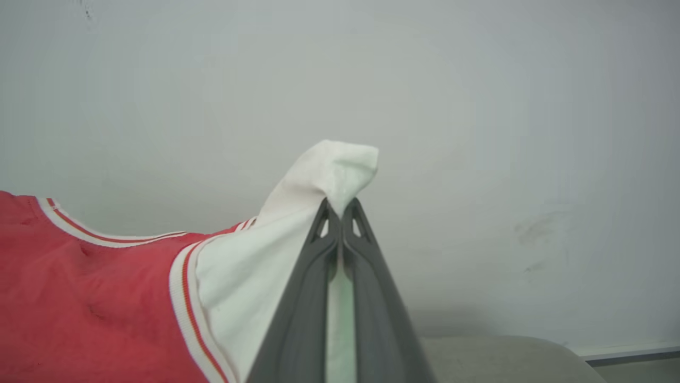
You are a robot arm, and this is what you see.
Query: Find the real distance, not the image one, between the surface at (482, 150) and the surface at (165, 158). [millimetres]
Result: 505 millimeters or so.
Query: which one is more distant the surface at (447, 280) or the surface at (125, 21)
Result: The surface at (447, 280) is deeper.
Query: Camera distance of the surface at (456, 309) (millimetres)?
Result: 553 millimeters from the camera.
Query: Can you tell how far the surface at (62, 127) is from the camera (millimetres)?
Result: Maybe 392 millimeters.
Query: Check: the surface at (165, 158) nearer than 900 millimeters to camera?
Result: yes
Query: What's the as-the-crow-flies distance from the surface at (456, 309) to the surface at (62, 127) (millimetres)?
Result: Just about 799 millimeters.
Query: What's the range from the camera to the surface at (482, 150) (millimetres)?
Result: It's 404 millimeters away.
